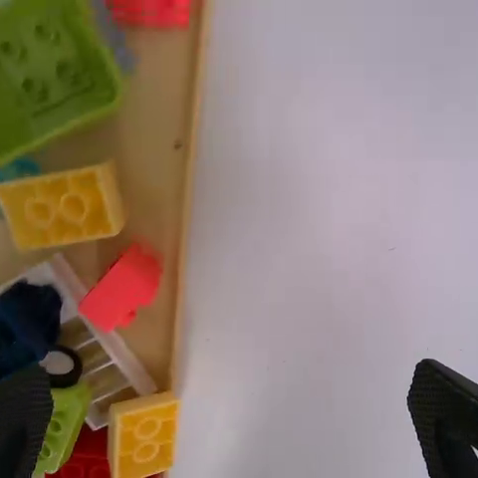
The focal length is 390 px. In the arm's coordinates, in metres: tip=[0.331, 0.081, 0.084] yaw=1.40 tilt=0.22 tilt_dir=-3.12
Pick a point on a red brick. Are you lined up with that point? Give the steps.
Red brick: at (123, 287)
Spot straight below the gripper: (240, 257)
Gap right in the picture ≈ -0.052 m
Gap up in the picture ≈ -0.004 m
Picture right, in the arm's axes = (cos(yaw), sin(yaw)) = (cos(1.40), sin(1.40)) = (0.170, 0.985)
Picture up, in the arm's axes = (-sin(yaw), cos(yaw)) = (-0.985, 0.170)
Move = gap right · picture right + gap up · picture up = -0.052 · (0.170, 0.985) + (-0.004) · (-0.985, 0.170) = (-0.005, -0.052) m
Target = tip + move = (0.331, 0.081) + (-0.005, -0.052) = (0.326, 0.029) m
Length of the move = √((-0.005)² + (-0.052)²) = 0.052 m
Lined up (within 0.02 m)? 0.052 ≥ 0.02, so no
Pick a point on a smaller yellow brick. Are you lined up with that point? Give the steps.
Smaller yellow brick: at (143, 434)
Spot straight below the gripper: (240, 257)
Gap right in the picture ≈ -0.049 m
Gap up in the picture ≈ -0.086 m
Picture right, in the arm's axes = (cos(yaw), sin(yaw)) = (cos(1.40), sin(1.40)) = (0.170, 0.985)
Picture up, in the arm's axes = (-sin(yaw), cos(yaw)) = (-0.985, 0.170)
Move = gap right · picture right + gap up · picture up = -0.049 · (0.170, 0.985) + (-0.086) · (-0.985, 0.170) = (0.076, -0.063) m
Target = tip + move = (0.331, 0.081) + (0.076, -0.063) = (0.407, 0.018) m
Length of the move = √(0.076² + (-0.063)²) = 0.099 m
Lined up (within 0.02 m)? 0.099 ≥ 0.02, so no
